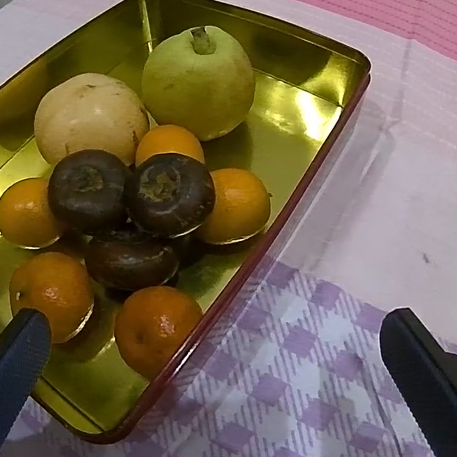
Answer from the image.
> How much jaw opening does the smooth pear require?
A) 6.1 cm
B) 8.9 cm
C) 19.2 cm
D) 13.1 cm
A) 6.1 cm
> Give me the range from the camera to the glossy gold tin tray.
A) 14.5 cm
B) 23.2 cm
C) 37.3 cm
B) 23.2 cm
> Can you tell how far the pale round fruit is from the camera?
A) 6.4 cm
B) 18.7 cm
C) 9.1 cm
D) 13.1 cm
B) 18.7 cm
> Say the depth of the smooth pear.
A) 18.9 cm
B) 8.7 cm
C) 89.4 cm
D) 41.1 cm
A) 18.9 cm
